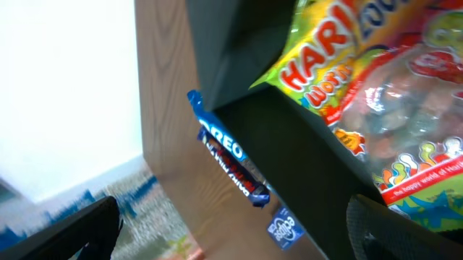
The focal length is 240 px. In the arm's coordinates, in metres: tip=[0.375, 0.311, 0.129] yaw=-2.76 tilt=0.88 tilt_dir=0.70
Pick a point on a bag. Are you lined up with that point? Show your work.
Bag: pixel (375, 94)
Going straight down, the gripper lands at: (361, 112)
Offset right in the picture ≈ 0.004 m
Offset up in the picture ≈ 0.015 m
Picture right, in the arm's axes = (cos(yaw), sin(yaw)) = (cos(-2.76), sin(-2.76)) = (-0.928, -0.372)
Picture up, in the arm's axes = (-sin(yaw), cos(yaw)) = (0.372, -0.928)
Move = offset right × picture right + offset up × picture up = 0.004 × (-0.928, -0.372) + 0.015 × (0.372, -0.928) = (0.002, -0.015) m
Target = tip + move = (0.375, 0.311) + (0.002, -0.015) = (0.377, 0.296) m
Length of the move = √(0.002² + (-0.015)²) = 0.015 m
Lined up (within 0.02 m)? 0.015 < 0.02, so yes
